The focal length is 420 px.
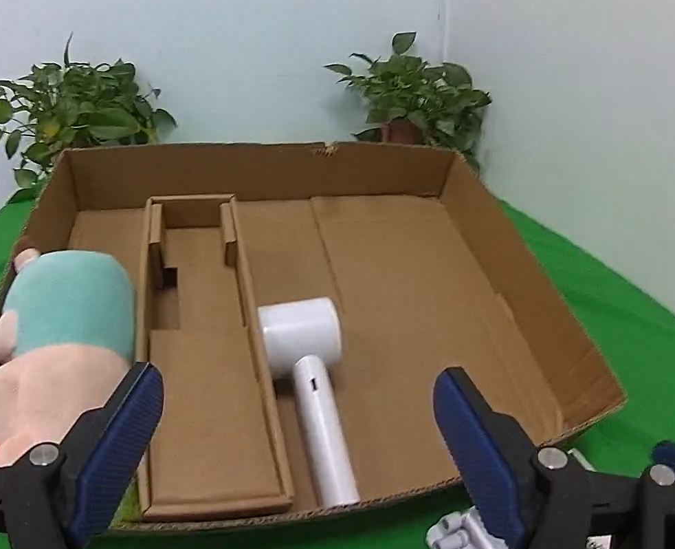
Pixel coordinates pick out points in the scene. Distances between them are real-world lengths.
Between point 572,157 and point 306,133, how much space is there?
0.780 m

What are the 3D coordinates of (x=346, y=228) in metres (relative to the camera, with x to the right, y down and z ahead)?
(0.010, -0.049, 0.456)

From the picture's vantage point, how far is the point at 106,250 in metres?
0.365

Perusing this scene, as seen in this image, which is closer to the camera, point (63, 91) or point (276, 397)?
point (276, 397)

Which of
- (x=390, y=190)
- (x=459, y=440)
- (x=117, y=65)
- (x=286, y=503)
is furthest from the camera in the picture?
(x=117, y=65)

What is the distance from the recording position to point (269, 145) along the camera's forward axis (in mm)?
426

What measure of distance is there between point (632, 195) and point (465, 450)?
762mm

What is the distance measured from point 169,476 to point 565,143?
2.992ft

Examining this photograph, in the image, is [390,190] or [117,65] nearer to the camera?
[390,190]

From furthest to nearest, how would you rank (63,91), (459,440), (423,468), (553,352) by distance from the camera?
1. (63,91)
2. (553,352)
3. (423,468)
4. (459,440)

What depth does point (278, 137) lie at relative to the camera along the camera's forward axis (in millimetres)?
1223

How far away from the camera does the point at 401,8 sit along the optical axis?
44.05 inches

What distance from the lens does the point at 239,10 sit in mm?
1014

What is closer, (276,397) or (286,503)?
(286,503)

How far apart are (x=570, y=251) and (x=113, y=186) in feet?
2.524

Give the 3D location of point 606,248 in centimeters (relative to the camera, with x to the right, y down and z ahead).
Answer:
(53.0, -4.3, 70.7)

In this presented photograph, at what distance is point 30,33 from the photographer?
853 millimetres

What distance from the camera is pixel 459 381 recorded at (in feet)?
0.339

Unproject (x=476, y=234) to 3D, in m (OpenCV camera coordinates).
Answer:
(0.157, -0.043, 0.458)

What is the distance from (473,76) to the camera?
1.073 meters

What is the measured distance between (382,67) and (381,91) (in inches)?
4.21

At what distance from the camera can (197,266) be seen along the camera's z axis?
13.23 inches

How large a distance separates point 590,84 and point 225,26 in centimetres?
96.0
